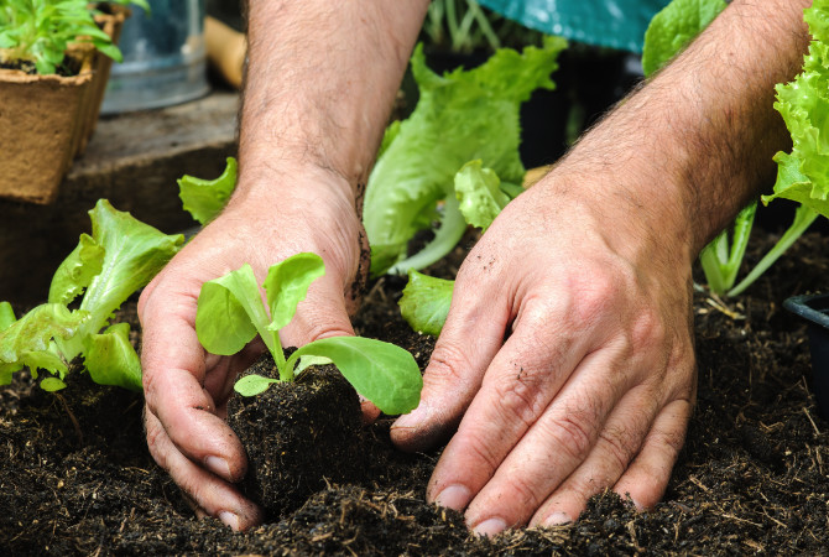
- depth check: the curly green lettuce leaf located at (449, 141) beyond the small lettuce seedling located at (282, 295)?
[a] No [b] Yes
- b
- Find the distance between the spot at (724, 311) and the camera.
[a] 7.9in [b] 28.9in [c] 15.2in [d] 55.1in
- b
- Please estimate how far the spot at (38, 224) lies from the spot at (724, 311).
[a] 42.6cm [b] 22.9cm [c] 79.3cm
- a
